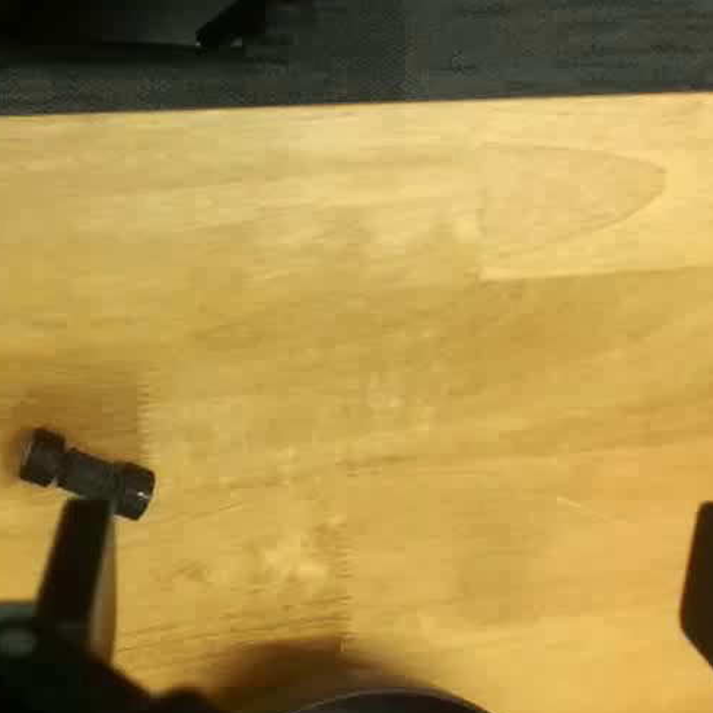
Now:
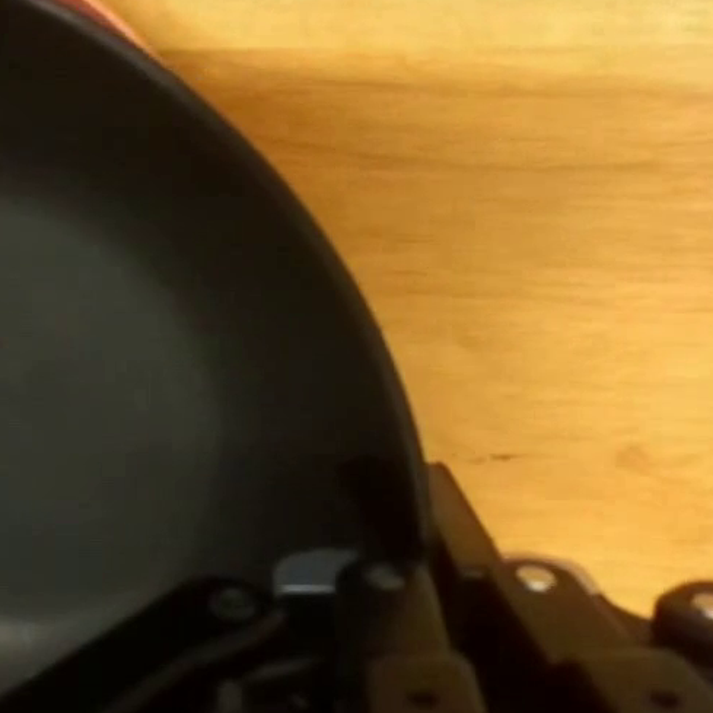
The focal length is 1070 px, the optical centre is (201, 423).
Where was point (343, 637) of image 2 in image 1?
on the gripper
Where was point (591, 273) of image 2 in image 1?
out of view
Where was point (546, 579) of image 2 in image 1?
on the gripper
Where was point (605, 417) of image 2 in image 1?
out of view
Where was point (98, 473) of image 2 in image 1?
out of view
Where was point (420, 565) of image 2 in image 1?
on the gripper
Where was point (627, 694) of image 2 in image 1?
on the gripper
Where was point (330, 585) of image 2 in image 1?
on the gripper
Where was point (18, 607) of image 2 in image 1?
out of view
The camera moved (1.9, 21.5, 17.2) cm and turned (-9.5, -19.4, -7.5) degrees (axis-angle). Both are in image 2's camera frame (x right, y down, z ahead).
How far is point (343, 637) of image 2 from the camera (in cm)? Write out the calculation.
In image 1: it moves with the camera, so can't triangulate
Estimated depth ≈ 11.5 cm
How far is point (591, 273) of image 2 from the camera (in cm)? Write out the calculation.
In image 1: out of view, so can't triangulate
Estimated depth ≈ 30.9 cm
